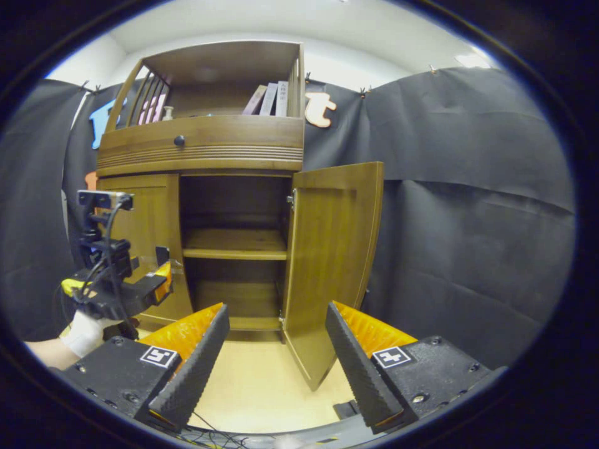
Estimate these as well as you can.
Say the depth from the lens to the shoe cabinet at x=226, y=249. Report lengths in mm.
500 mm
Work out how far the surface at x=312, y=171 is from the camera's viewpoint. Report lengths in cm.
34.7 cm
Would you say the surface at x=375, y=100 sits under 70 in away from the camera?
Yes
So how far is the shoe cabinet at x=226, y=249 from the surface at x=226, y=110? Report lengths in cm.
69.6 cm
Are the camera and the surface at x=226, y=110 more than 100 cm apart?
No
